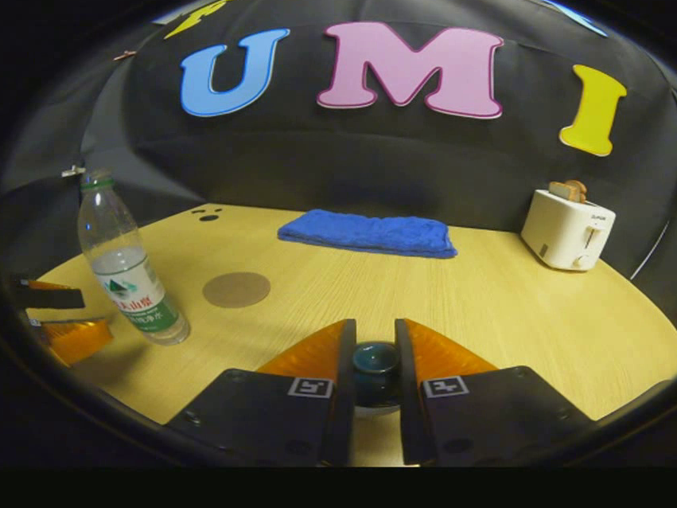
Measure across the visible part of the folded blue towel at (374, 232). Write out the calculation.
Actual size ≈ 36.8 cm
Opposite edges: (284, 225), (449, 239)
Size in pixels = √((449 − 284)² + (239 − 225)²) = 166 px
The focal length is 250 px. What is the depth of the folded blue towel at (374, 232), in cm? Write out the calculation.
Distance from the camera = focal length × actual size ÷ size in pixels = 250 × 36.8 ÷ 166 = 55.4 cm
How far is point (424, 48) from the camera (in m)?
0.404
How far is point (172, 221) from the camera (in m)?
0.535
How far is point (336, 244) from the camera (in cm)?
50.8
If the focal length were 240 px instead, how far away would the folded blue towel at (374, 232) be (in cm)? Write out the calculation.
Distance from the camera = focal length × actual size ÷ size in pixels = 240 × 36.8 ÷ 166 = 53.2 cm
